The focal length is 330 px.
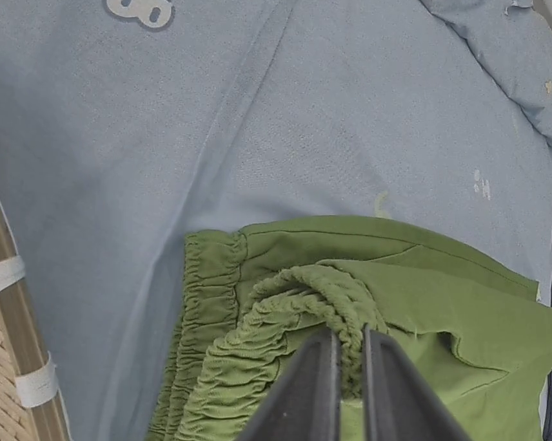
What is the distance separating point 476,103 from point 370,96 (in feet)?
0.79

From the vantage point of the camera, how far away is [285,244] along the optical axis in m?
0.20

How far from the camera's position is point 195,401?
0.455ft

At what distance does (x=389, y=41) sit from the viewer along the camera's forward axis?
296 millimetres

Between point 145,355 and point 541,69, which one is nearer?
point 145,355

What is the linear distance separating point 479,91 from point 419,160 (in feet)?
0.75

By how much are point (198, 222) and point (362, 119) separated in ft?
0.53

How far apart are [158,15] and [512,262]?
1.618 ft

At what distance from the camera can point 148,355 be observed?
16.4 centimetres

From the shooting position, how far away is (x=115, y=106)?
6.50 inches

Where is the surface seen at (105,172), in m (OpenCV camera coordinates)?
(-0.086, -0.021, 0.162)

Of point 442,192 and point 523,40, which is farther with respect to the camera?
point 523,40

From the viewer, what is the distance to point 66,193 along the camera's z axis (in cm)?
15.1

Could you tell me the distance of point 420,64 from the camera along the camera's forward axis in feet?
1.06

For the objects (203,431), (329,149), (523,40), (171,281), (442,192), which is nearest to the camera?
(203,431)

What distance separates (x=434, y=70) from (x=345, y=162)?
0.690 ft

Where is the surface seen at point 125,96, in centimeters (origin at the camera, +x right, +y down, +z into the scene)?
(-8.3, -6.2, 16.8)

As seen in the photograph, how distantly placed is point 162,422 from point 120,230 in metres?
0.10

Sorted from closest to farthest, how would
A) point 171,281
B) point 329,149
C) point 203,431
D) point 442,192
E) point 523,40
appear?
1. point 203,431
2. point 171,281
3. point 329,149
4. point 442,192
5. point 523,40

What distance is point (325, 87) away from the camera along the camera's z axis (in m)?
0.24

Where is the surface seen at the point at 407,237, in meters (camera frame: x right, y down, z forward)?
(0.104, 0.016, 0.258)

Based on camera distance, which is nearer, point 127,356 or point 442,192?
point 127,356

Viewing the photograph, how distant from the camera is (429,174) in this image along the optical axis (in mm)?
307
